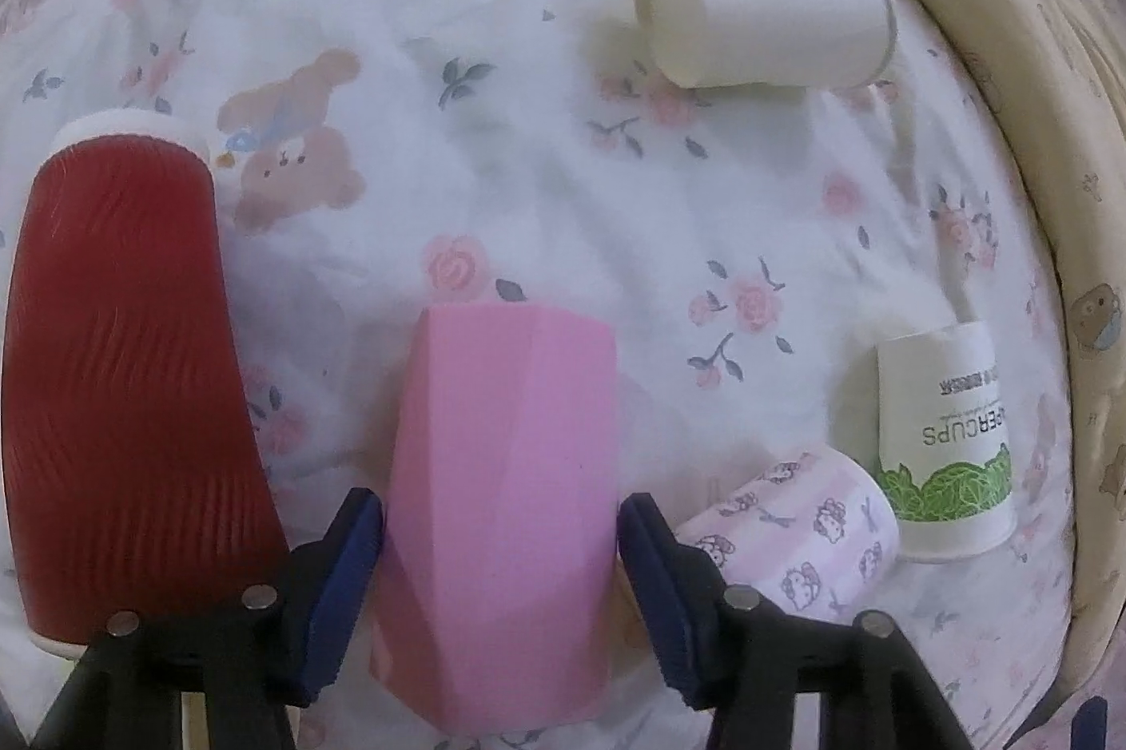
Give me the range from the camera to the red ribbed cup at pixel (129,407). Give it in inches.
about 3.2 inches
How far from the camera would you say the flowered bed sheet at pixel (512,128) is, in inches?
about 5.6 inches
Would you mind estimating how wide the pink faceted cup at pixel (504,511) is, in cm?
about 5.2 centimeters
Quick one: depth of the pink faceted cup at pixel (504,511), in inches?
about 3.8 inches
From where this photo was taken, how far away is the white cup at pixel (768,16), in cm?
about 10.2 centimeters
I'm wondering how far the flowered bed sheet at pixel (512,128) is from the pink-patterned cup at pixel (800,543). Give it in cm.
about 14.5 centimeters
